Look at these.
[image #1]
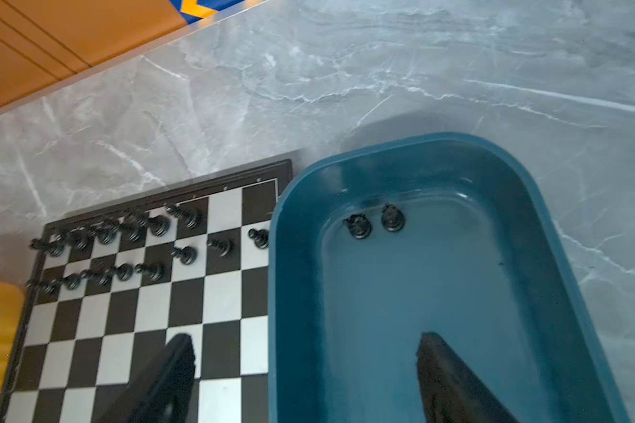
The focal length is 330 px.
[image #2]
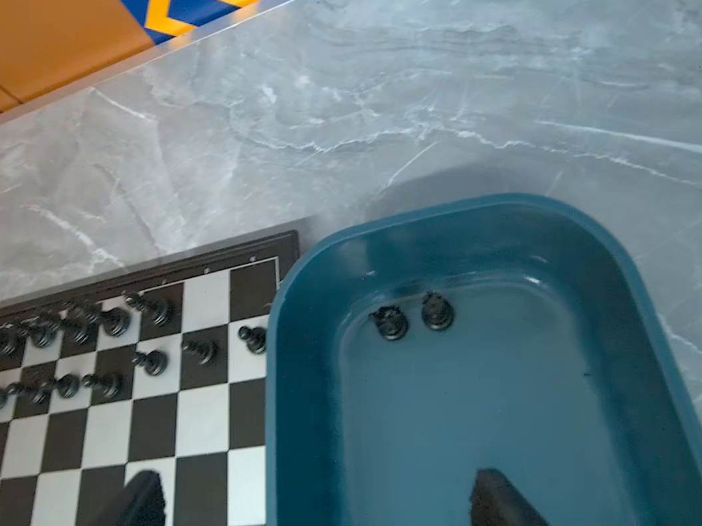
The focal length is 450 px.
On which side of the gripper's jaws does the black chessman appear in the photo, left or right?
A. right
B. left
B. left

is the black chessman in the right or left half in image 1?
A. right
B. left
B. left

